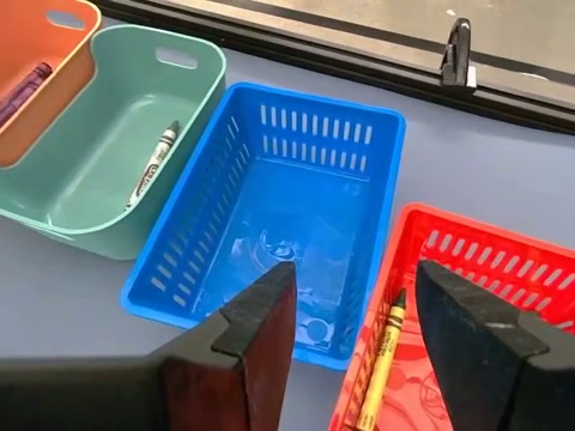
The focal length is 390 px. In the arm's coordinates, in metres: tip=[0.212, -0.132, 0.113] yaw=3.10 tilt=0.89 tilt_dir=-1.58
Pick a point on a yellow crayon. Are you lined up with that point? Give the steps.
Yellow crayon: pixel (374, 396)
Where the gripper would land if lowered straight down: (353, 337)
Offset right in the image: about 0.012 m
Offset up in the image: about -0.020 m
Image right, in the arm's axes = (cos(yaw), sin(yaw)) = (cos(3.10), sin(3.10)) = (-0.999, 0.042)
Image up, in the arm's axes = (-sin(yaw), cos(yaw)) = (-0.042, -0.999)
Move = offset right * image right + offset up * image up = 0.012 * (-0.999, 0.042) + (-0.020) * (-0.042, -0.999) = (-0.011, 0.020) m
Goal = tip + move = (0.212, -0.132) + (-0.011, 0.020) = (0.201, -0.112) m
Distance to move = sqrt((-0.011)^2 + 0.020^2) = 0.023 m
Lined up (within 0.02 m)? 0.023 >= 0.02, so no
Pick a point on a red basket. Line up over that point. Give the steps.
Red basket: pixel (557, 281)
Where the gripper would land if lowered straight down: (353, 337)
Offset right in the image: about 0.108 m
Offset up in the image: about 0.033 m
Image right, in the arm's axes = (cos(yaw), sin(yaw)) = (cos(3.10), sin(3.10)) = (-0.999, 0.042)
Image up, in the arm's axes = (-sin(yaw), cos(yaw)) = (-0.042, -0.999)
Move = offset right * image right + offset up * image up = 0.108 * (-0.999, 0.042) + 0.033 * (-0.042, -0.999) = (-0.109, -0.028) m
Goal = tip + move = (0.212, -0.132) + (-0.109, -0.028) = (0.103, -0.160) m
Distance to move = sqrt((-0.109)^2 + (-0.028)^2) = 0.113 m
Already lined up (within 0.02 m)? 0.113 >= 0.02, so no
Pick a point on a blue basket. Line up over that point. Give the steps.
Blue basket: pixel (283, 195)
Where the gripper would land if lowered straight down: (353, 337)
Offset right in the image: about -0.042 m
Offset up in the image: about 0.107 m
Image right, in the arm's axes = (cos(yaw), sin(yaw)) = (cos(3.10), sin(3.10)) = (-0.999, 0.042)
Image up, in the arm's axes = (-sin(yaw), cos(yaw)) = (-0.042, -0.999)
Move = offset right * image right + offset up * image up = -0.042 * (-0.999, 0.042) + 0.107 * (-0.042, -0.999) = (0.037, -0.109) m
Goal = tip + move = (0.212, -0.132) + (0.037, -0.109) = (0.249, -0.241) m
Distance to move = sqrt(0.037^2 + (-0.109)^2) = 0.115 m
Already lined up (within 0.02 m)? 0.115 >= 0.02, so no
